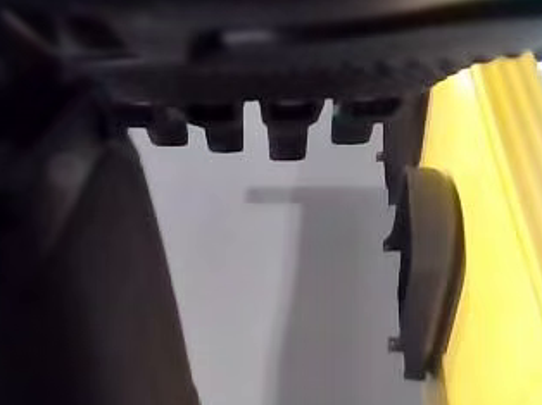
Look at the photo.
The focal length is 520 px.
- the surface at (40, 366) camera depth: 5.2 cm
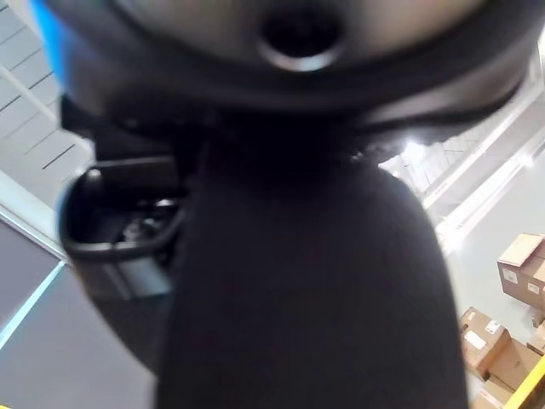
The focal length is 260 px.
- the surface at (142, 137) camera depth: 5.6 cm
